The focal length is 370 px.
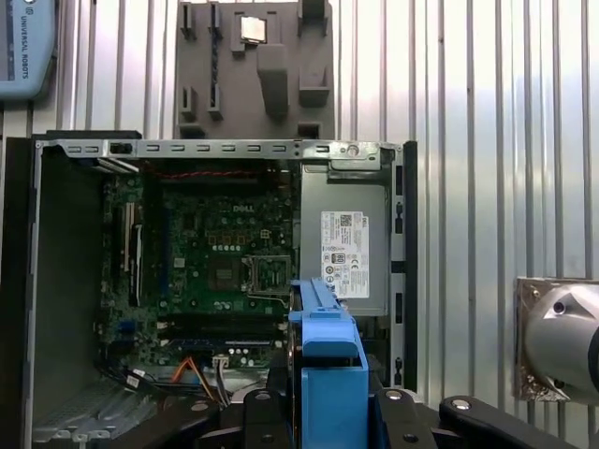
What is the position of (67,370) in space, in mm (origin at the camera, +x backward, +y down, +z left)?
(-385, 149, 241)

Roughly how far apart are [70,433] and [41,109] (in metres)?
0.411

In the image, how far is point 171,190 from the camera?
0.476 meters

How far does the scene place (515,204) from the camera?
1.633ft

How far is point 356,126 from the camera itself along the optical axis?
50.1cm

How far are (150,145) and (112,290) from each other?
0.236 meters

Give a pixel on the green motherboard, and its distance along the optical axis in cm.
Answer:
(214,261), 47.1 cm

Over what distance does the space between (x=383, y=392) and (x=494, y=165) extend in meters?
0.473

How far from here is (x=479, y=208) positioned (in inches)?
19.58

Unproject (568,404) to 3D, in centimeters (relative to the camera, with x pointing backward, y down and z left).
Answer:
(-48.8, 23.4, -36.0)

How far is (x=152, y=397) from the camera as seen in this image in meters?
0.411

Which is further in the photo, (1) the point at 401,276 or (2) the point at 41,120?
(2) the point at 41,120

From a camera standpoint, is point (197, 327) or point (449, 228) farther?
point (449, 228)

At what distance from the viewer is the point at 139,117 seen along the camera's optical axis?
0.499 metres

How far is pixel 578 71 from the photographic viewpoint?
1.660 ft

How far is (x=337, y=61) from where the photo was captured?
505mm

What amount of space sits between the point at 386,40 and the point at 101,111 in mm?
401
